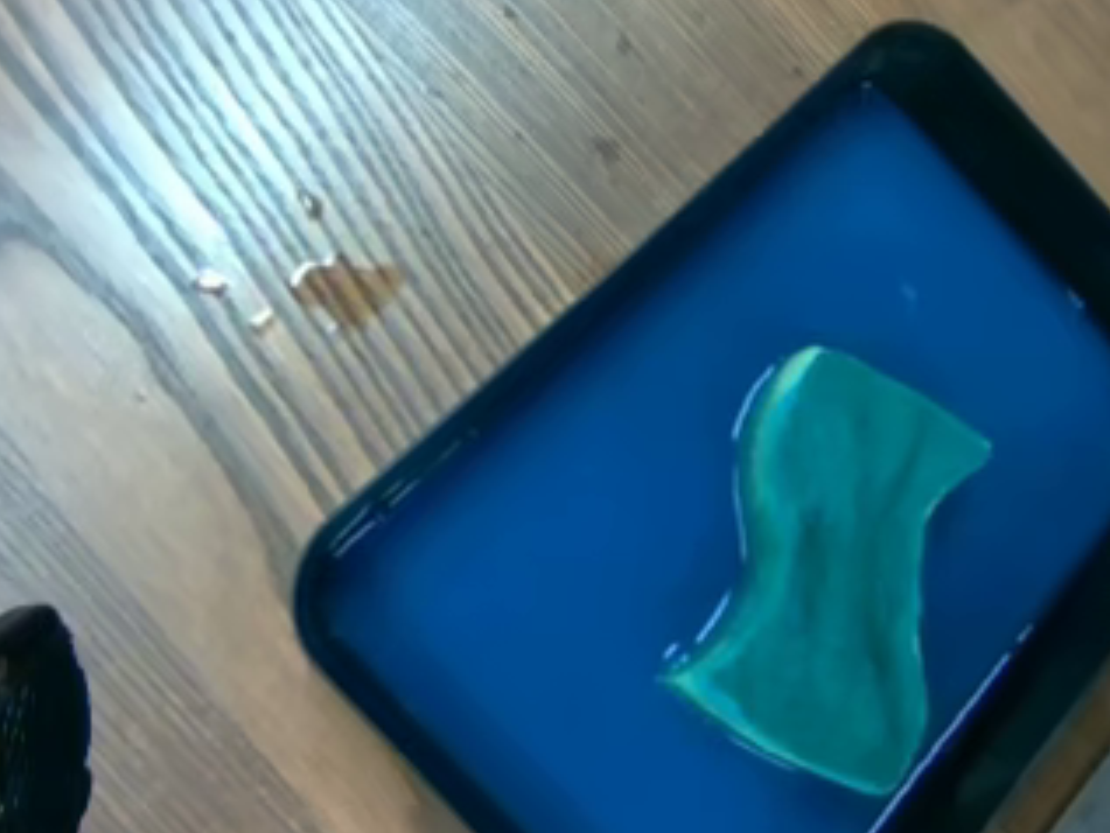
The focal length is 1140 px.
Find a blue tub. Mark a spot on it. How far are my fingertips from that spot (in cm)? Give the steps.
Where the fingertips would meet: pixel (641, 666), depth ≈ 9.5 cm
Blue tub: pixel (1108, 281), depth ≈ 39.1 cm
Ahead = object depth − fingertip depth = 39.1 − 9.5 = 29.6 cm
Right of the fingertips ≈ 15.8 cm
Down from the fingertips ≈ -2.8 cm
Straight-line distance = √(ahead² + right² + down²) = √(29.6² + 15.8² + (-2.8)²) = 33.7 cm
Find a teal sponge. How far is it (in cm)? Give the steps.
Pixel: (835, 558)
Opposite edges: (776, 760), (892, 375)
Size in pixels = √((892 − 776)² + (760 − 375)²) = 402 px
Actual size ≈ 11.6 cm
Depth = focal length × actual size ÷ size in pixels = 1140 × 11.6 ÷ 402 = 32.9 cm
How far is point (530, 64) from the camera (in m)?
0.376
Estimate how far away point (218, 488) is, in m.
0.320
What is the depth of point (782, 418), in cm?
33.7
